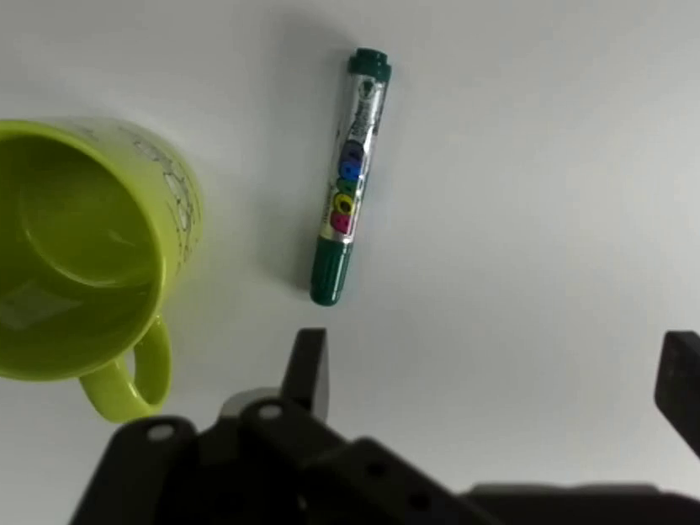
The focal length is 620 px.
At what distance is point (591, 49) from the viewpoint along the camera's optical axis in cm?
29.3

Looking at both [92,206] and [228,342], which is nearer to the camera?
[92,206]

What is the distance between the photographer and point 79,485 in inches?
13.00

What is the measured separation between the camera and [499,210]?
30.9 cm

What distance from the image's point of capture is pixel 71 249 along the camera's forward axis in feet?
0.95

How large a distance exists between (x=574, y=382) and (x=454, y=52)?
18.8cm

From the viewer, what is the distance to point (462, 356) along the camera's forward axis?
328 mm

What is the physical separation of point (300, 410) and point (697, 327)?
298 millimetres

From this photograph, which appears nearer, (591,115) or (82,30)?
(82,30)

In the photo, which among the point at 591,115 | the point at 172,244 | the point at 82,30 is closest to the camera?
the point at 172,244

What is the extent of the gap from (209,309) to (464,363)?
0.449 ft

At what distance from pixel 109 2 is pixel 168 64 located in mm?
33

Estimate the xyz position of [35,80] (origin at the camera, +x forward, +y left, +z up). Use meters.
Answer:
(0.278, 0.136, 0.079)

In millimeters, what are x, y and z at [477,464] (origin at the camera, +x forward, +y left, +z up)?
(345, -73, -115)

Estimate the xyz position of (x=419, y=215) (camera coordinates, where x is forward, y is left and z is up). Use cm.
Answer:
(30.7, -3.5, 2.3)

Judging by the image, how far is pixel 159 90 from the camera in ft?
0.93

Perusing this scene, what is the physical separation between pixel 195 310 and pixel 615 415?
9.44 inches

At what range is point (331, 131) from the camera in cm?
29.3

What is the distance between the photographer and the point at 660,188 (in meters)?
0.31

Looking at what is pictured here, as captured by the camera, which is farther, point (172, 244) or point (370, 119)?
point (370, 119)

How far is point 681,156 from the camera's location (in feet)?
1.01

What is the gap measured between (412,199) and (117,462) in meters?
0.22

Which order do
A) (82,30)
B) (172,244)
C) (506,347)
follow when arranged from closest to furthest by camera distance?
1. (172,244)
2. (82,30)
3. (506,347)
